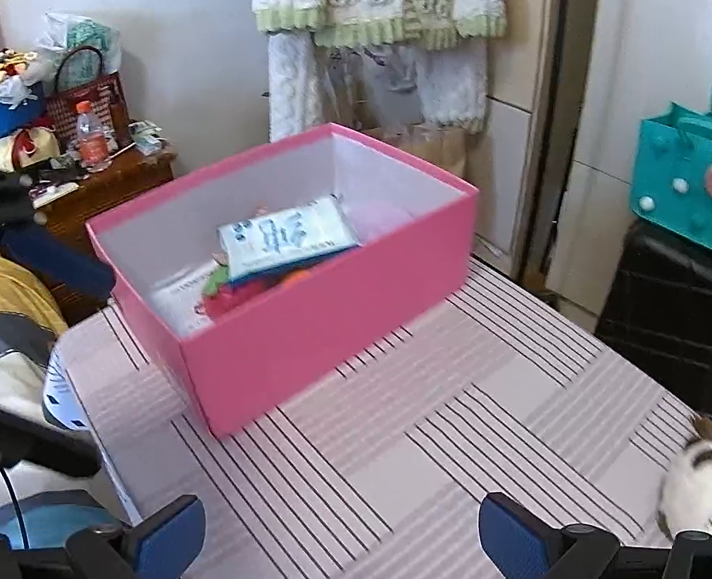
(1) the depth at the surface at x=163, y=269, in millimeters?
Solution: 481 mm
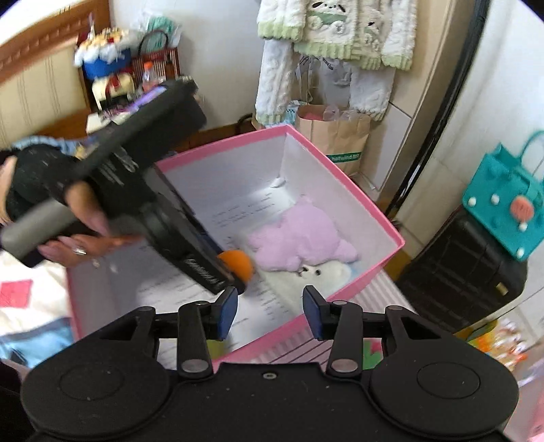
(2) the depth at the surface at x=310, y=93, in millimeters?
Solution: 1210 mm
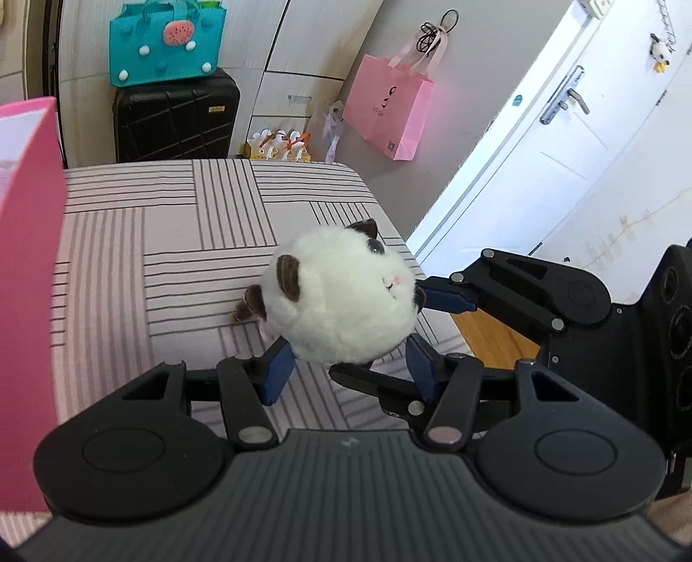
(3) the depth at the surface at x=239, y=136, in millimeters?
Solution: 1071 mm
